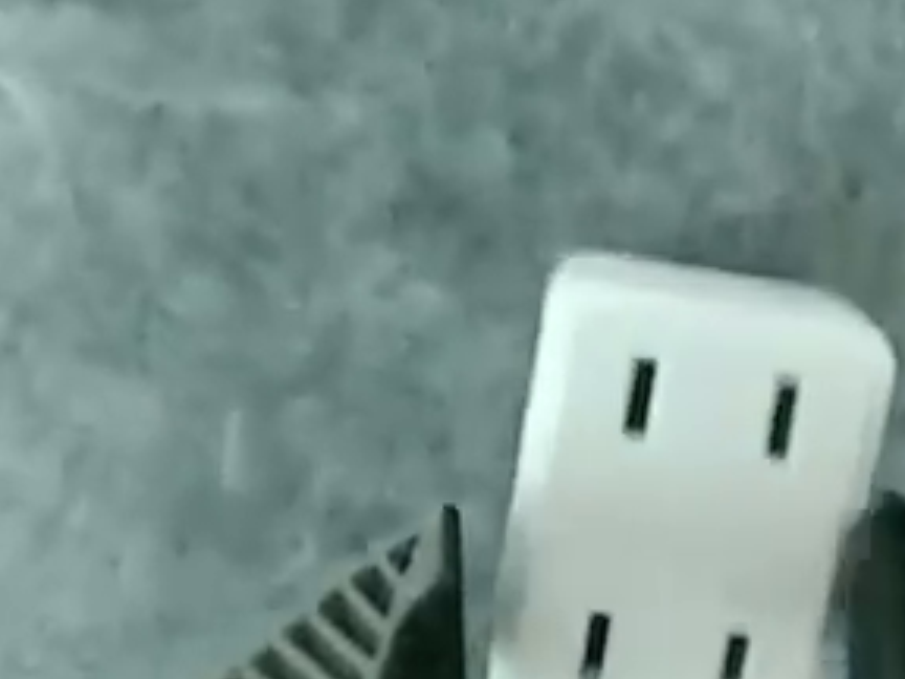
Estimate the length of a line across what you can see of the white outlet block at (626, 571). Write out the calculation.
True size ≈ 2.6 cm
Opposite edges: (503, 551), (829, 606)
Size in pixels = sqrt((829 - 503)^2 + (606 - 551)^2) = 331 px
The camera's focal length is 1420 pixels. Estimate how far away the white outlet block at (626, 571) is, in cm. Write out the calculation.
Depth = focal length * true size / size in pixels = 1420 * 2.6 / 331 = 11.2 cm
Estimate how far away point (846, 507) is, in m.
0.113
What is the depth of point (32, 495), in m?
0.137
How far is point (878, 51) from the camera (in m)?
0.134
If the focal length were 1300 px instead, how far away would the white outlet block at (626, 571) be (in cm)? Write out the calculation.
Depth = focal length * true size / size in pixels = 1300 * 2.6 / 331 = 10.2 cm
